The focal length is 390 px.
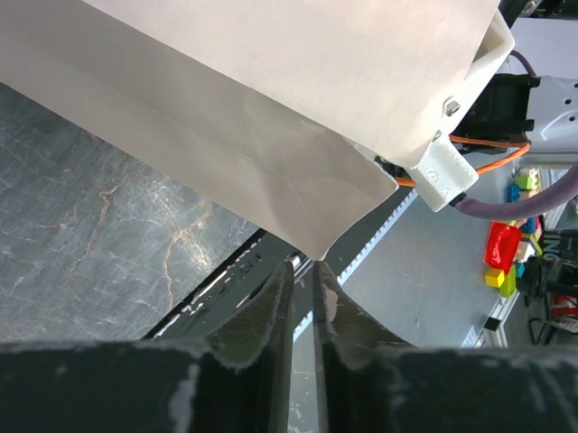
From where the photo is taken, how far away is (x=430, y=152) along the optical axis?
0.154 m

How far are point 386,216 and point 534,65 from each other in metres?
0.454

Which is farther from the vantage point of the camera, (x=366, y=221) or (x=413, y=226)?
(x=413, y=226)

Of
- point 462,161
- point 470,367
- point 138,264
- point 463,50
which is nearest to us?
point 470,367

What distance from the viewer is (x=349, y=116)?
4.69 inches

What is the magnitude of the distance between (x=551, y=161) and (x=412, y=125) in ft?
2.566

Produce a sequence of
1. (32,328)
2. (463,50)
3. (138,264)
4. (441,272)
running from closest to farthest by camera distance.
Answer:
1. (463,50)
2. (32,328)
3. (138,264)
4. (441,272)

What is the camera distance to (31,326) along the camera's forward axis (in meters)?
0.274

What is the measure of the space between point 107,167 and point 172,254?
0.087m

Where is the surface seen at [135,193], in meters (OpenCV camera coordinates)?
(-0.119, -0.018, 0.309)

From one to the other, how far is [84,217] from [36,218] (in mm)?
29

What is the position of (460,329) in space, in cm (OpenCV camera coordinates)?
(31.2, 20.7, 69.4)

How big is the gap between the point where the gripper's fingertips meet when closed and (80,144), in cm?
21.3

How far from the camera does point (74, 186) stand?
0.282 m

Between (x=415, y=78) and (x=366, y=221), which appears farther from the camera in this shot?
(x=366, y=221)

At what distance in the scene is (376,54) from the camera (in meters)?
0.114

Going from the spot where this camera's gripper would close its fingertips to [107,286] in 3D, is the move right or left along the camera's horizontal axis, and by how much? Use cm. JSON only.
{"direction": "left", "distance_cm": 14.4}

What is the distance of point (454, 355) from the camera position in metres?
0.032

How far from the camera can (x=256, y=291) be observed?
0.354 feet

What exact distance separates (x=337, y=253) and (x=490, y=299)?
0.486 metres

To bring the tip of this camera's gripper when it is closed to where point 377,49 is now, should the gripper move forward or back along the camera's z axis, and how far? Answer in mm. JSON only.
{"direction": "back", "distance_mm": 35}

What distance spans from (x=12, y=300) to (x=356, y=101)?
0.269 meters

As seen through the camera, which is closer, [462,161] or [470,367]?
[470,367]

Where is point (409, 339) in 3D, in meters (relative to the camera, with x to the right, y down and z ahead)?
(0.023, 0.024, 0.074)

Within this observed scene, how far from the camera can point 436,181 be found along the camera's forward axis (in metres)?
0.155

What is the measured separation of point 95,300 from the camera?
29.9 cm

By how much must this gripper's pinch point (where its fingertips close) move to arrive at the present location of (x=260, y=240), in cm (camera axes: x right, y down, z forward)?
(-3.3, 0.5, 24.3)
